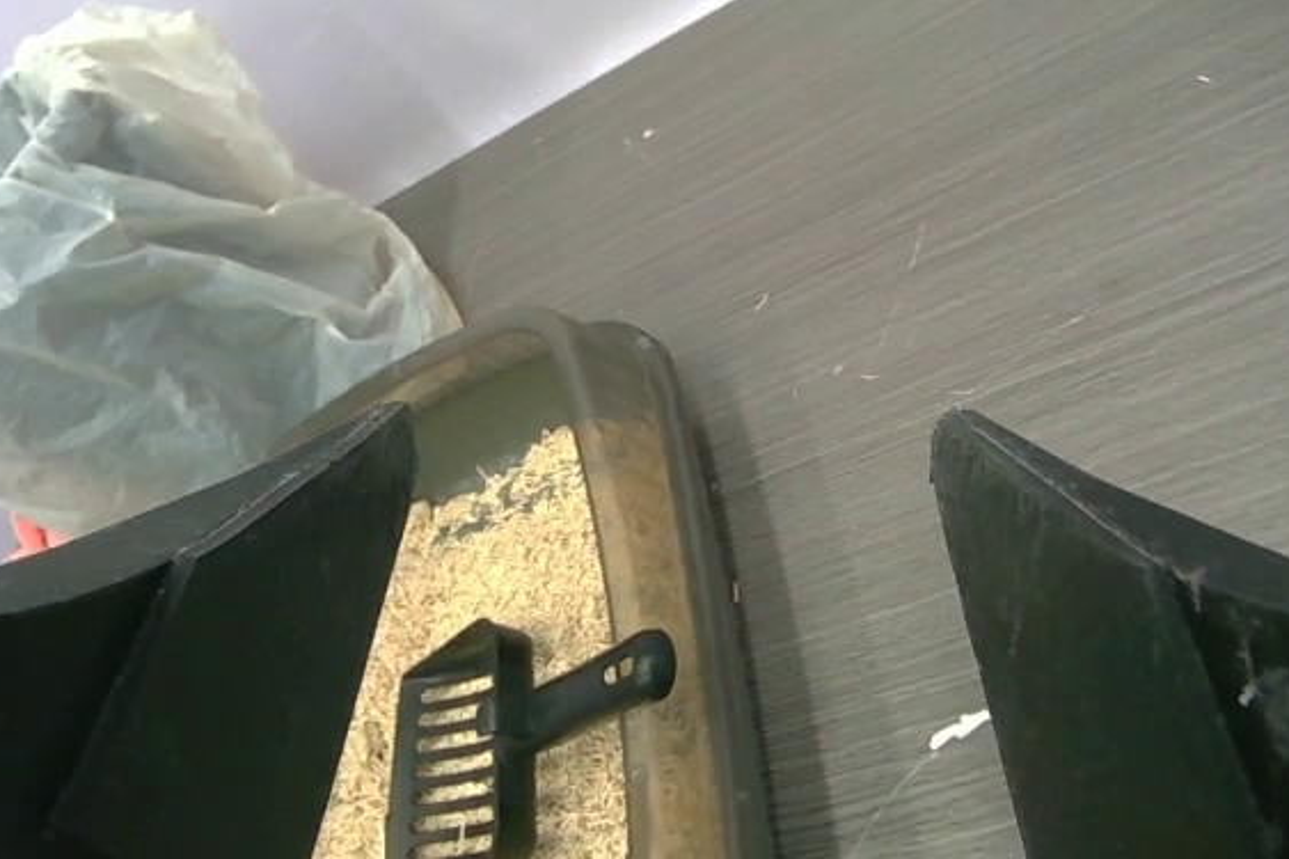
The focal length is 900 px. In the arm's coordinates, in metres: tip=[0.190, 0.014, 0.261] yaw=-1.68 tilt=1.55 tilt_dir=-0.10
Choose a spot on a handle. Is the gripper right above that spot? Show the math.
Handle: at (633, 674)
Where the gripper would land: (1037, 748)
Error right in the picture ≈ -0.101 m
Error up in the picture ≈ 0.014 m
Picture right, in the arm's axes = (cos(yaw), sin(yaw)) = (cos(-1.68), sin(-1.68)) = (-0.109, -0.994)
Picture up, in the arm's axes = (-sin(yaw), cos(yaw)) = (0.994, -0.109)
Move = error right · picture right + error up · picture up = -0.101 · (-0.109, -0.994) + 0.014 · (0.994, -0.109) = (0.025, 0.099) m
New position = tip + move = (0.190, 0.014) + (0.025, 0.099) = (0.215, 0.113) m
Distance to move = √(0.025² + 0.099²) = 0.102 m
Lined up (within 0.02 m)? 0.102 ≥ 0.02, so no
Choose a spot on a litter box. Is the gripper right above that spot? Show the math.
Litter box: at (520, 376)
Where the gripper would land: (1037, 748)
Error right in the picture ≈ -0.220 m
Error up in the picture ≈ 0.209 m
Picture right, in the arm's axes = (cos(yaw), sin(yaw)) = (cos(-1.68), sin(-1.68)) = (-0.109, -0.994)
Picture up, in the arm's axes = (-sin(yaw), cos(yaw)) = (0.994, -0.109)
Move = error right · picture right + error up · picture up = -0.220 · (-0.109, -0.994) + 0.209 · (0.994, -0.109) = (0.232, 0.196) m
New position = tip + move = (0.190, 0.014) + (0.232, 0.196) = (0.422, 0.210) m
Distance to move = √(0.232² + 0.196²) = 0.304 m
Lined up (within 0.02 m)? 0.304 ≥ 0.02, so no
